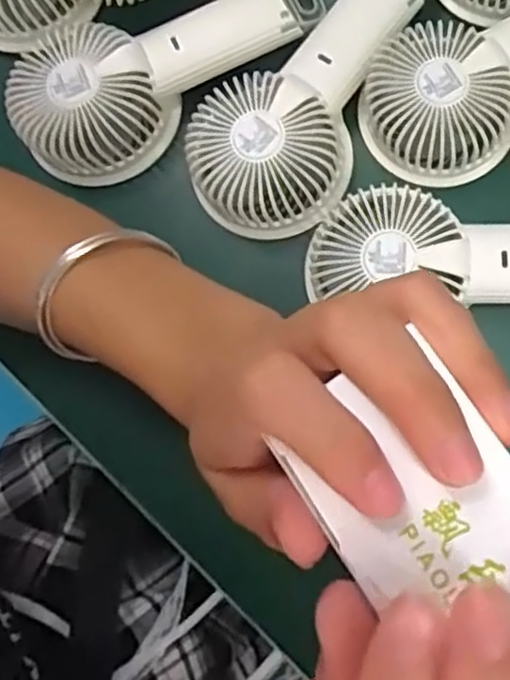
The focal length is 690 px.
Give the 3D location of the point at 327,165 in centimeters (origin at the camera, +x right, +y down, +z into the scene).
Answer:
(3.9, -9.4, 35.5)

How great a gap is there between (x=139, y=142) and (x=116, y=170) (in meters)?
0.021

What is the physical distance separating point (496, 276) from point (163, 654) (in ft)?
0.947

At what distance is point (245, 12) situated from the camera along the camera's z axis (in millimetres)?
364

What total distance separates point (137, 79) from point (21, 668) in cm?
26.1

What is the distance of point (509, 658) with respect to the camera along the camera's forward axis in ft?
0.471

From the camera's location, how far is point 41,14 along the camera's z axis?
397 mm

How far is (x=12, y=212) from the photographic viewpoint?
1.117 feet

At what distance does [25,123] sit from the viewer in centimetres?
37.7

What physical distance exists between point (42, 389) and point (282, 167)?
0.553 feet

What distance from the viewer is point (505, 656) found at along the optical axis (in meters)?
0.144

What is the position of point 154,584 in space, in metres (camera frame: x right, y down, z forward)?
(-0.054, 0.140, 0.479)

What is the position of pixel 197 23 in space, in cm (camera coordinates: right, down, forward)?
(-3.3, -17.7, 36.8)

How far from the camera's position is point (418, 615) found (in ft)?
0.497

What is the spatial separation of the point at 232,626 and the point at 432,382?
39.2cm

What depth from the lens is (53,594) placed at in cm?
47.0

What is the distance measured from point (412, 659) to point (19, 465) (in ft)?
1.419

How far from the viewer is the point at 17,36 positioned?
405 mm
